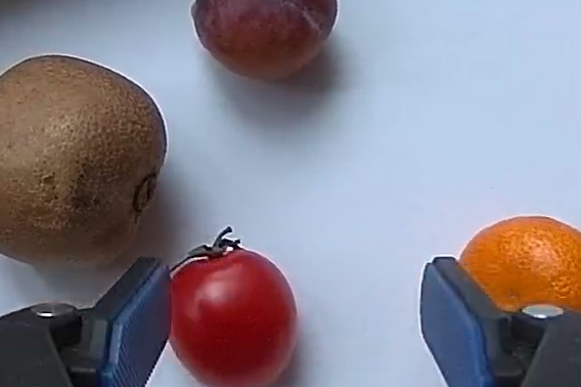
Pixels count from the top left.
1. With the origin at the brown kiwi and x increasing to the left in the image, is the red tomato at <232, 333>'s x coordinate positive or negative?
negative
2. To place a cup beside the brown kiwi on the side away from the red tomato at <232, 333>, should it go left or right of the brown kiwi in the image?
left
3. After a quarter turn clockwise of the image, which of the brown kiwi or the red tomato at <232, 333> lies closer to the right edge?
the brown kiwi
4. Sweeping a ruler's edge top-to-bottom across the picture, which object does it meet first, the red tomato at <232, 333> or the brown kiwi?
the brown kiwi
